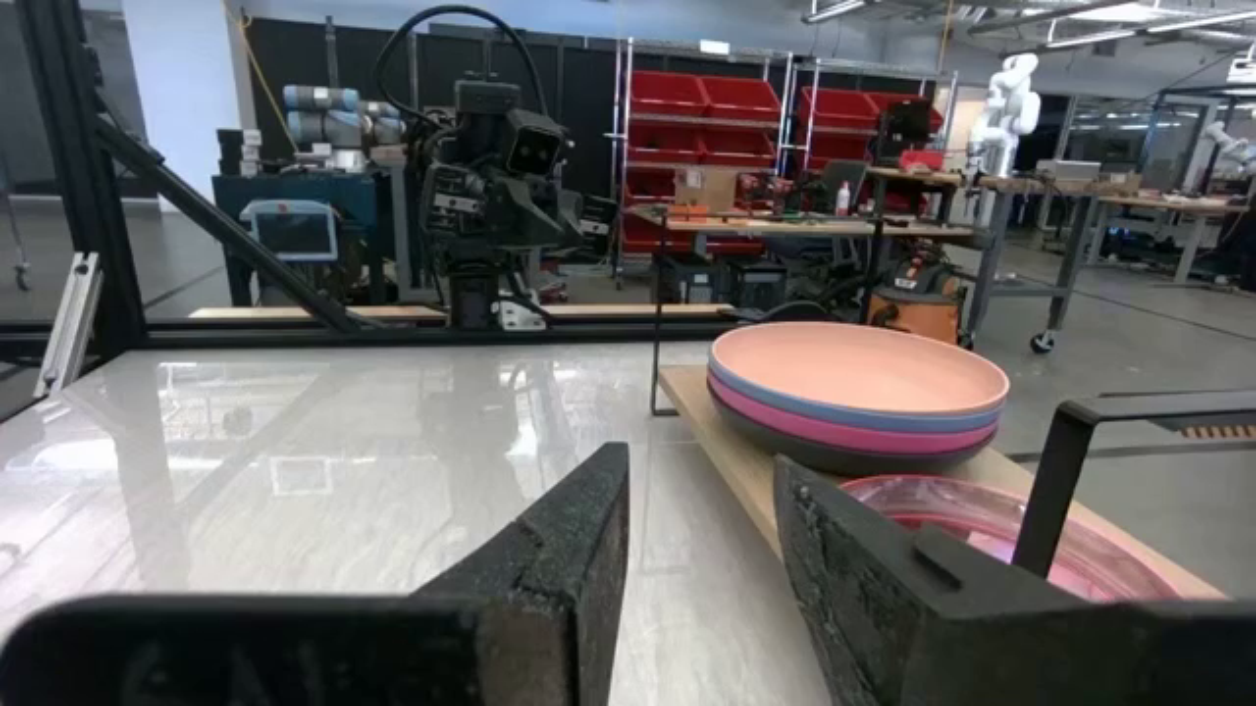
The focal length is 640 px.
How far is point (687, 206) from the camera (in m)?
3.172
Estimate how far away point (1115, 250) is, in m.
5.345
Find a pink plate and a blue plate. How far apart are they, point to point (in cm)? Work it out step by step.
Pink plate: pixel (870, 369), depth ≈ 47.4 cm
Blue plate: pixel (870, 420), depth ≈ 35.4 cm
Gap across the image ≈ 5.2 cm
Depth gap = 47.4 - 35.4 = 12.0 cm
Distance = sqrt(gap across the image^2 + depth gap^2) = sqrt(5.2^2 + 12.0^2) = 13.1 cm
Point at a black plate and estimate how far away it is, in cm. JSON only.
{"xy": [835, 459], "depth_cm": 37.0}
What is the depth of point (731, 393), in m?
0.404
